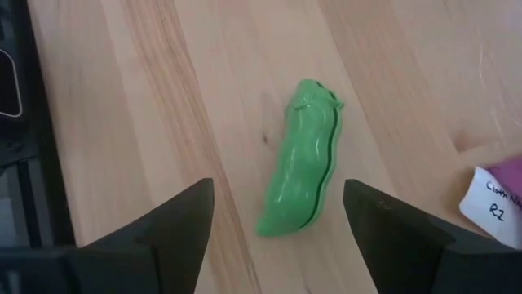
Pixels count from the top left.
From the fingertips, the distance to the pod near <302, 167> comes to 1 inch.
